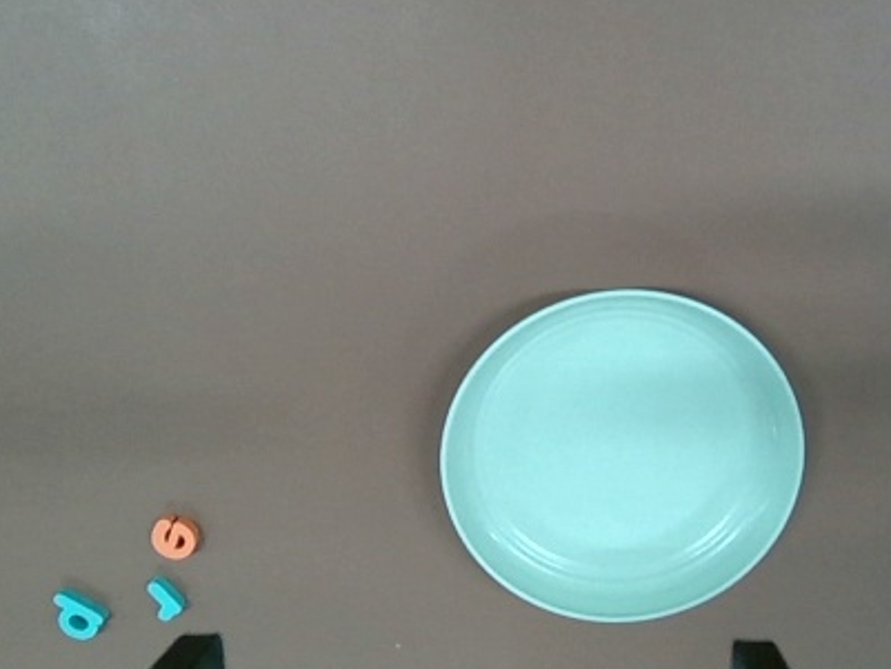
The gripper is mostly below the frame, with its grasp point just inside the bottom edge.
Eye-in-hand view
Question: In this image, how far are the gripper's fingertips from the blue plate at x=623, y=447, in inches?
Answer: about 13.0 inches

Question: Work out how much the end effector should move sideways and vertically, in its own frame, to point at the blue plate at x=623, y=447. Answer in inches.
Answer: right: 2.3 inches, down: 1.4 inches

